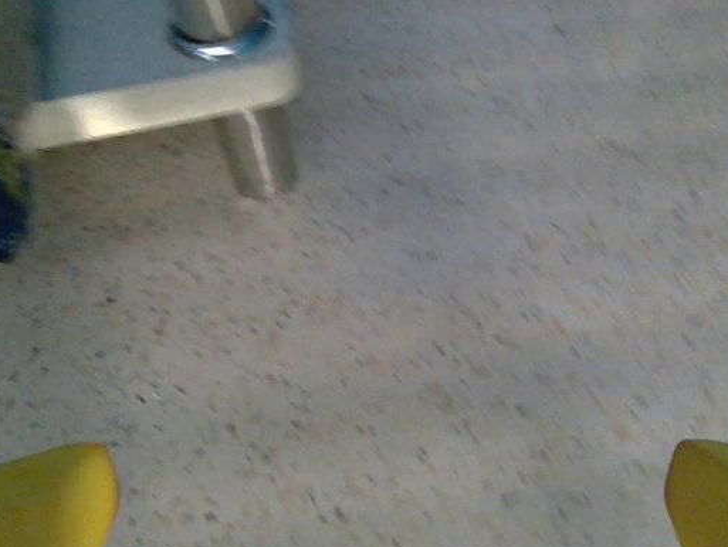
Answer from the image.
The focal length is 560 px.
which is nearer, point (389, 483) or point (400, 326)
Reply in plain English.
=> Point (389, 483), by the look of it.
Is distance camera to point (585, 384) smaller than 8cm? Return a boolean.
=> False
Say which is more distant from the camera: point (266, 155) or point (320, 36). Reply in plain English.
=> Point (320, 36) is more distant.
What depth would a depth sensor at the camera report for point (173, 216) (centimeters)? Reply in plain English.
=> Depth: 21.0cm.
Report the depth value at point (158, 206). Use centimeters. Reply in plain English.
=> Approximately 21.3cm.
Please give distance of point (158, 206) from point (585, 384). Use centimeters. Reply in plain English.
=> Somewhere around 16.4cm.
What distance is there between point (400, 326) and point (389, 483) (centimeters)? Reply in plain English.
=> It's about 4.9cm.
